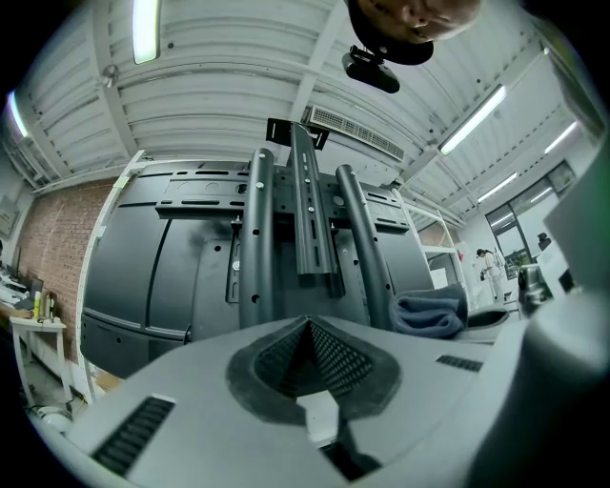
d(point (290, 247), point (316, 173)) (centimeters): 21.1
viewer distance to point (182, 222) (centimeters): 29.4
more remote of point (348, 312) and point (400, 274): point (400, 274)
viewer distance to point (290, 247) (centimeters): 31.0
farther from lens, point (330, 351) or point (316, 173): point (316, 173)
lens-to-point (405, 265) distance (centimeters): 43.4
distance point (182, 222) to point (330, 351) (centimeters): 40.7
